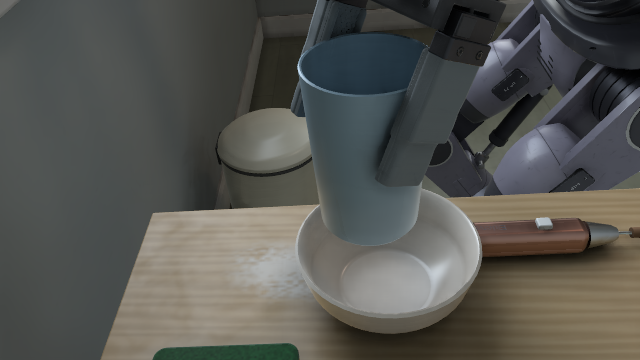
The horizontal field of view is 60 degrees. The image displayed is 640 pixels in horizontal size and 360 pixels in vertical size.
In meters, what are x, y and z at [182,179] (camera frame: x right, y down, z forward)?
(-0.312, -0.001, 1.246)

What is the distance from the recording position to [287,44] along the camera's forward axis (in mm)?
2505

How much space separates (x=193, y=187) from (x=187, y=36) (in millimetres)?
371

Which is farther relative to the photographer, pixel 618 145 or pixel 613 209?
pixel 618 145

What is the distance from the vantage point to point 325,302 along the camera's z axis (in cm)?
36.3

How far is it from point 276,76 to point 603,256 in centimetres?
194.8

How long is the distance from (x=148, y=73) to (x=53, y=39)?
34.6cm

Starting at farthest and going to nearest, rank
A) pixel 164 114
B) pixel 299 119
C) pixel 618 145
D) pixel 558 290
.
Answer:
pixel 299 119
pixel 164 114
pixel 618 145
pixel 558 290

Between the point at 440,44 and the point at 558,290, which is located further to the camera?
the point at 558,290

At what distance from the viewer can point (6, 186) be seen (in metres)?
0.604

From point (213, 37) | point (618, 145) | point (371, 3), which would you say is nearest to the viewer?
point (618, 145)

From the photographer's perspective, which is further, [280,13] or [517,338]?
[280,13]

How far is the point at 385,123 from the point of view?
0.949 feet

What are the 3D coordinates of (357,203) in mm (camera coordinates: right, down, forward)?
(22, 14, 329)

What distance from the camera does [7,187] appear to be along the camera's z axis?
605 millimetres

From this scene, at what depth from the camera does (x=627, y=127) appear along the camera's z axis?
0.745 m

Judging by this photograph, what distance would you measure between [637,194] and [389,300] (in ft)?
0.830

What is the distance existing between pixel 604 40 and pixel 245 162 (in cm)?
73.6

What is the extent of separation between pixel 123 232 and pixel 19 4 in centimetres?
39.4

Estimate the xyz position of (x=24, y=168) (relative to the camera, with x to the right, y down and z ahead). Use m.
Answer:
(-0.344, -0.013, 0.639)

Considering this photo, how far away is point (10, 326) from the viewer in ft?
1.961

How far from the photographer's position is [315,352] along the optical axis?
385 mm

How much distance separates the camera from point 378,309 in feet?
1.324
